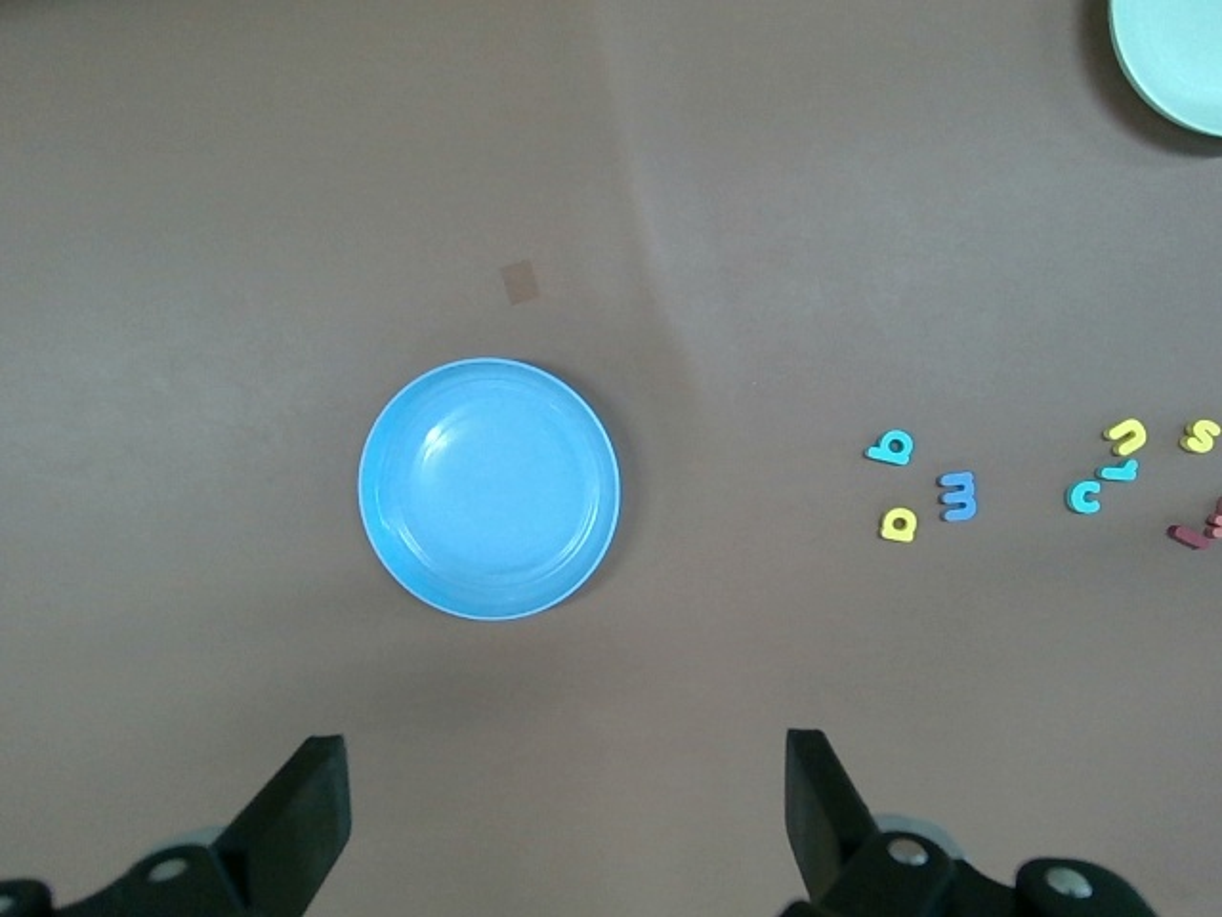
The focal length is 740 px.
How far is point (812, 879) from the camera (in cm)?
12.7
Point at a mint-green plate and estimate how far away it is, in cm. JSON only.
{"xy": [1175, 58], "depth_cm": 52.7}
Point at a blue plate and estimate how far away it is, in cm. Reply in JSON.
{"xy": [493, 488], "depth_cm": 57.4}
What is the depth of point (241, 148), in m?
0.56
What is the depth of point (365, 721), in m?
0.60
